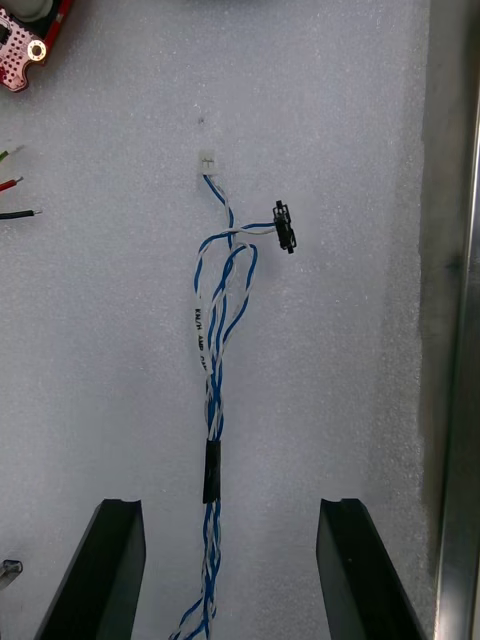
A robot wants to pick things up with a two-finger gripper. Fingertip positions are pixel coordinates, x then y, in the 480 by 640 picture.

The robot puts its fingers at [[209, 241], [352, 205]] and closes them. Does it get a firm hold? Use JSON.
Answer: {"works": true}

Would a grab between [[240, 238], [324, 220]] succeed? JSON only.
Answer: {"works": true}

